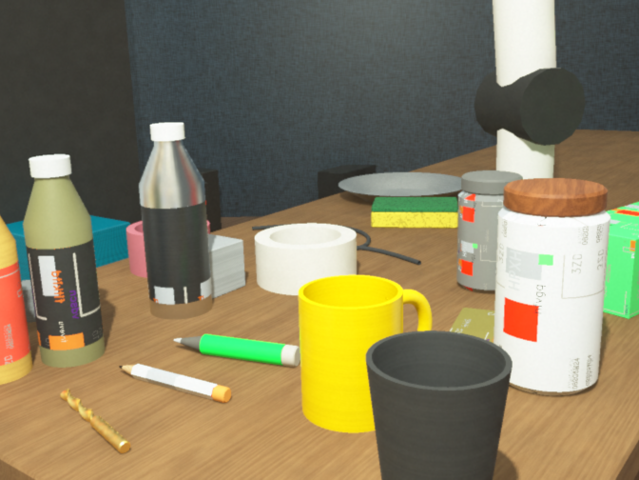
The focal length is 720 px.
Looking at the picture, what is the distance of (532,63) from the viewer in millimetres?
811

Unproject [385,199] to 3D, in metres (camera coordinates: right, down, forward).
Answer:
(0.093, -0.057, 1.024)

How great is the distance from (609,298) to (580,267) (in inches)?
7.73

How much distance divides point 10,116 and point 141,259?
174.1cm

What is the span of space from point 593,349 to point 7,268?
42.3cm

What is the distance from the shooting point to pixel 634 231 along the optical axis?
0.642 m

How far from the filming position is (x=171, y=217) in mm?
638

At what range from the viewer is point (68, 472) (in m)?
0.421

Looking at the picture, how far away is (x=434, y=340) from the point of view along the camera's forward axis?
0.379 metres

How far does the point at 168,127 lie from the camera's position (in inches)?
24.90

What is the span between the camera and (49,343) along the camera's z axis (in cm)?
56.1

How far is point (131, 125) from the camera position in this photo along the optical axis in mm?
2676

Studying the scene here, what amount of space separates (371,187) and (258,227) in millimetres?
298

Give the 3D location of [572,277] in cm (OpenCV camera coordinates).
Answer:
(16.5, 2.4, 47.7)

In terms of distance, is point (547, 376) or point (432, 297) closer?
point (547, 376)

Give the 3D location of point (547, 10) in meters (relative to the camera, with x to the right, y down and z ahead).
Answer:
(0.248, -0.251, 0.799)

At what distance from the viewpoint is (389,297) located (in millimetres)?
490

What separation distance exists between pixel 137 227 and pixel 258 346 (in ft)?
1.065

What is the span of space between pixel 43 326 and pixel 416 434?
0.350m
